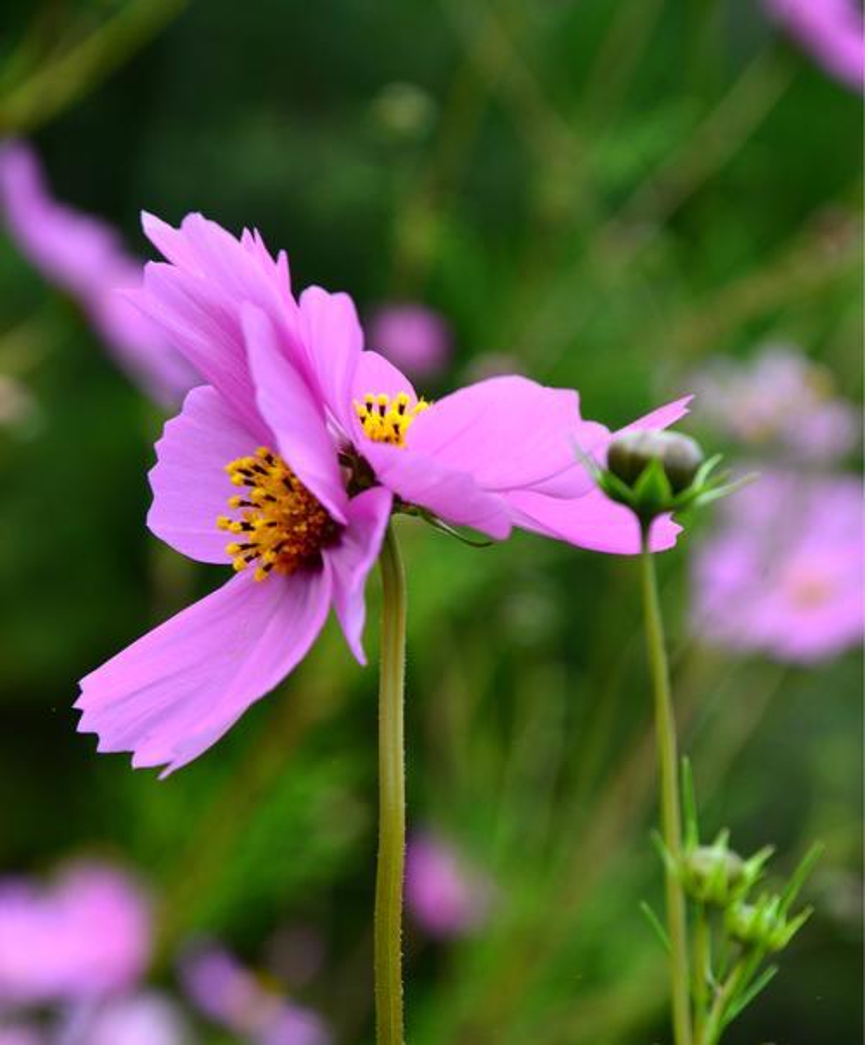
**Question:** How much distance separates the camera from the pink petal @ (203, 668)?
[A] 286mm
[B] 540mm
**Answer:** [A] 286mm

**Question:** the green stem @ (701, 971), width
**Answer:** 2mm.

**Question:** dist the flower disc floret @ (274, 518) to the pink petal @ (203, 668)?
[A] 24mm
[B] 39mm
**Answer:** [A] 24mm

**Question:** The flower disc floret @ (274, 518): how wide?
**Answer:** 15mm.

**Question:** How far away does the flower bud @ (659, 450) sit from the point where this was shot?
[A] 132mm
[B] 255mm
[C] 35mm
[D] 68mm
**Answer:** [B] 255mm

**Question:** The length of the flower calyx @ (661, 474) is what?
**Answer:** 16mm.

**Question:** Estimate the camera's range to the flower disc floret @ (274, 518).
[A] 160mm
[B] 300mm
**Answer:** [B] 300mm

